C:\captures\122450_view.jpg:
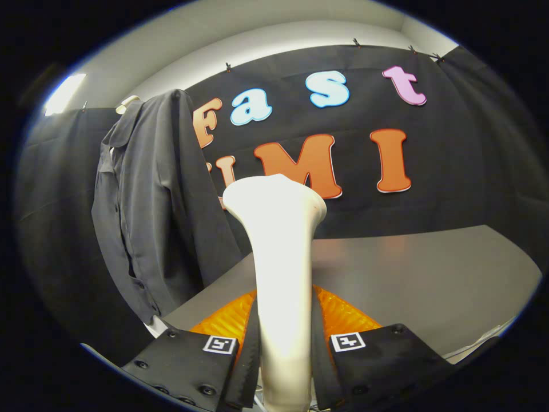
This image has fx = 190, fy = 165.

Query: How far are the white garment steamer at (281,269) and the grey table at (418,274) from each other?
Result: ~20.9 cm.
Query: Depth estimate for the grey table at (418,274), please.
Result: ~18.2 cm.
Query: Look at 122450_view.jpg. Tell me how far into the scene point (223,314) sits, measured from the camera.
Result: ~9.5 cm.
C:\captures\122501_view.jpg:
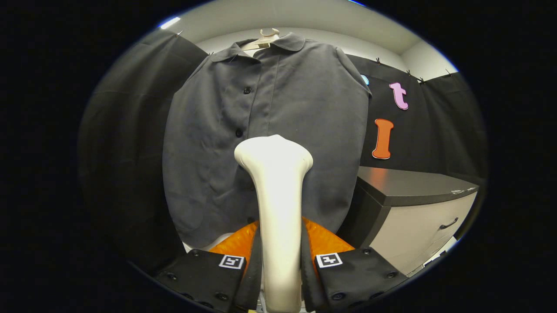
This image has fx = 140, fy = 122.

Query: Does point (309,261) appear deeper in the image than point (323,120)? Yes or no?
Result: No.
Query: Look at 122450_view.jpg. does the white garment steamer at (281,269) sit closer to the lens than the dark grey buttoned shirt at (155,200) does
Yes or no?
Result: Yes.
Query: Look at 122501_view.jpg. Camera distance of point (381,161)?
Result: ~87.6 cm.
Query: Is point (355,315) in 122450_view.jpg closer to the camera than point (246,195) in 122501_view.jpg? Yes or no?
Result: Yes.
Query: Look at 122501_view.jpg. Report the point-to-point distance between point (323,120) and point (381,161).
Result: ~93.1 cm.
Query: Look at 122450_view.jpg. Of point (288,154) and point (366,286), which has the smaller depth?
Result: Point (366,286).
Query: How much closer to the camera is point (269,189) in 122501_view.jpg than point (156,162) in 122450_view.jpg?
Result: 9.4 cm.
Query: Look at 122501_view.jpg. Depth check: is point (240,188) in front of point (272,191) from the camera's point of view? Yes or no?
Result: No.
